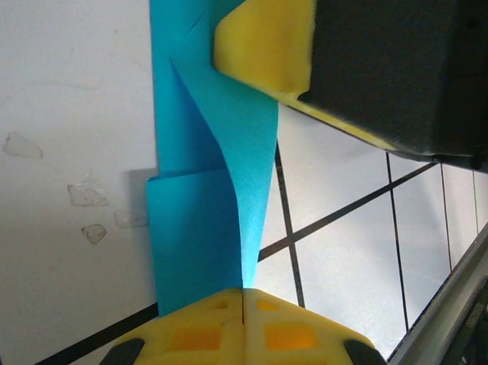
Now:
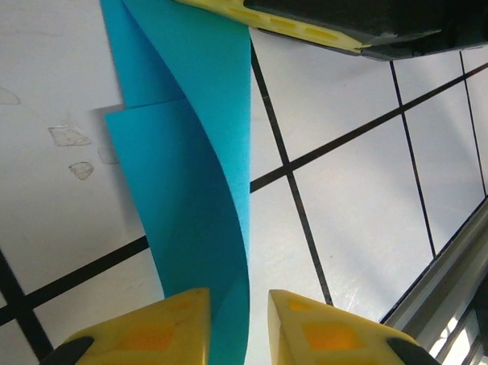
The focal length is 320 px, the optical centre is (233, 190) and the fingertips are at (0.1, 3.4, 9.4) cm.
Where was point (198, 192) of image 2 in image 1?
[210, 262]
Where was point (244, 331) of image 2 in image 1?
out of view
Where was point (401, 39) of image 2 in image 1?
[433, 154]
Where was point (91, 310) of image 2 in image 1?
out of view
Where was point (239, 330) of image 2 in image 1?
out of view
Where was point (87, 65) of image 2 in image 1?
[120, 123]
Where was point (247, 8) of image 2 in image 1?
[298, 101]
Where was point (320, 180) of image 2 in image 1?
[317, 249]
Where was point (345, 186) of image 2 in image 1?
[337, 257]
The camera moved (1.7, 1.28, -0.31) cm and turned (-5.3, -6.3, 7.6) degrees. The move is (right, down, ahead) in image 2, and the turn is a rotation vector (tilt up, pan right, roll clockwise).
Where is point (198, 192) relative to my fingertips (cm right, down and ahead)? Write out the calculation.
Same point in image 1: (210, 262)
Lens distortion: small
Corrected for the turn = (210, 262) rotated by (5.3, 6.3, -7.6) degrees = (253, 232)
Parallax in x = 253 - 198 = 55 px
Pixels from centre = 253 - 233 = 20 px
Depth = (focal length * move right - pixels from centre * move ahead) / parallax = (320 * 1.7 - 20 * (-0.31)) / 55 = (544 - (-6.2)) / 55 = 550.2 / 55 = 10.0 cm
Right of the camera = (x - centre x) * depth / focal length = (198 - 233) * 10.0 / 320 = -1.1 cm
Down from the camera = (y - centre y) * depth / focal length = (192 - 190) * 10.0 / 320 = 0.1 cm
Offset = (right, down, depth) - fingertips = (-1.1, 0.1, 10.0) - (0.1, 3.4, 9.4) = (-1.2, -3.3, 0.6) cm
Between the fingers? no
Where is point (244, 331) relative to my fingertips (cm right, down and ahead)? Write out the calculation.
Same point in image 1: out of view, so can't triangulate
Estimated depth: about 10.9 cm
Right of the camera = (x - centre x) * depth / focal length = (244 - 233) * 10.9 / 320 = 0.4 cm
Down from the camera = (y - centre y) * depth / focal length = (331 - 190) * 10.9 / 320 = 4.8 cm
Offset = (right, down, depth) - fingertips = (0.4, 4.8, 10.9) - (0.1, 3.4, 9.4) = (0.3, 1.4, 1.5) cm
Between the fingers? no
